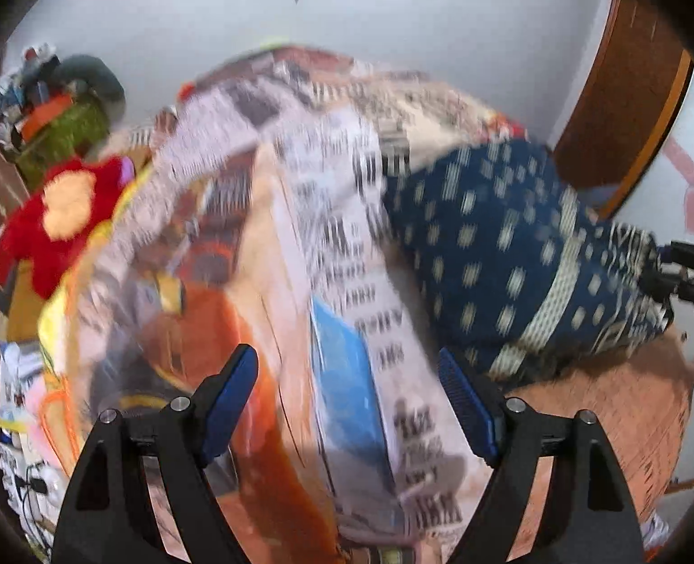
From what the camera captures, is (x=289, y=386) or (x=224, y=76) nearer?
(x=289, y=386)

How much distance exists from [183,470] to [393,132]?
397 mm

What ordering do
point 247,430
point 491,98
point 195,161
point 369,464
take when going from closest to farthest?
point 369,464 < point 247,430 < point 195,161 < point 491,98

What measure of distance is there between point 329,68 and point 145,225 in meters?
0.550

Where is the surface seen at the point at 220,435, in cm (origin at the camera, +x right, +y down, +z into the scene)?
(-3.8, 4.6, 6.7)

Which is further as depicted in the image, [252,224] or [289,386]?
[252,224]

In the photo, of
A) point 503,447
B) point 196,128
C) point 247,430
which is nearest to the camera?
point 503,447

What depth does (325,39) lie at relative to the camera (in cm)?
97.5

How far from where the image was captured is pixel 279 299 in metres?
0.271

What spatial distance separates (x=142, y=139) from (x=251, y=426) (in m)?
0.877

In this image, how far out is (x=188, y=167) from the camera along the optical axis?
339 millimetres

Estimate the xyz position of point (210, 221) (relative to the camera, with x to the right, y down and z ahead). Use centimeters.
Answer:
(-16.0, -7.0, 29.1)

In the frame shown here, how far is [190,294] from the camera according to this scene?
229mm

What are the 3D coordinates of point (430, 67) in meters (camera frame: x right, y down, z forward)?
(0.477, -1.221, 1.179)

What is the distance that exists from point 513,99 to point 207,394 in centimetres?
220.3

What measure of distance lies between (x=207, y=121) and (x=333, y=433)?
53.3 centimetres

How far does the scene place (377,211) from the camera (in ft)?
1.052

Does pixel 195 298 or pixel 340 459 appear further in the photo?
pixel 195 298

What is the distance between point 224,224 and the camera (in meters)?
0.295

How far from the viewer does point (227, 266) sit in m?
0.273

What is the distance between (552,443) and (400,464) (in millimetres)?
133

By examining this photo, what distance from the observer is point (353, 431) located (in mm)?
182

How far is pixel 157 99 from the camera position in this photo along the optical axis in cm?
97.1
